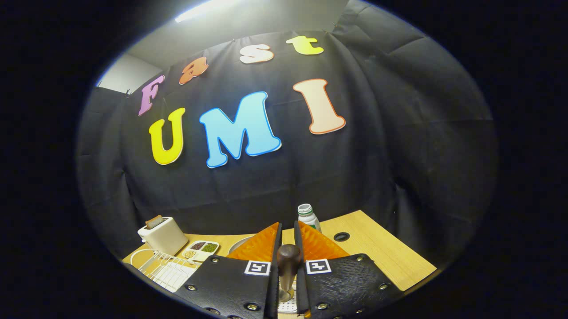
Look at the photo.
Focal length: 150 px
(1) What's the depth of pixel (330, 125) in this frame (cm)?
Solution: 56.4 cm.
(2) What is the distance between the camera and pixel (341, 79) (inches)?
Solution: 21.9 in.
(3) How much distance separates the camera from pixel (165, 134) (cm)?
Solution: 55.4 cm.
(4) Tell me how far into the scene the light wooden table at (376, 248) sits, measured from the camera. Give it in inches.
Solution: 10.8 in.
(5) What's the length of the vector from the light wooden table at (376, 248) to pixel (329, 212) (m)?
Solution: 0.311 m.
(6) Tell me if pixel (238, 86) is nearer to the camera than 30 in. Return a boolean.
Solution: True
